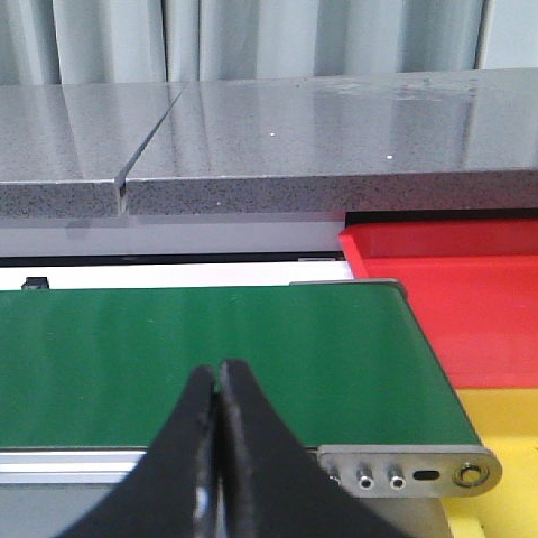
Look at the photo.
The yellow tray located at (531, 430) is the target. How far do I shift sideways and vertically to align?
Right 0.188m / down 0.146m

Compare the belt located at (129, 359) and the red tray located at (487, 304): which is nearer the fingertips?
The belt

What distance along the pointing axis separates the jaws from the yellow tray located at (531, 430)?
0.182m

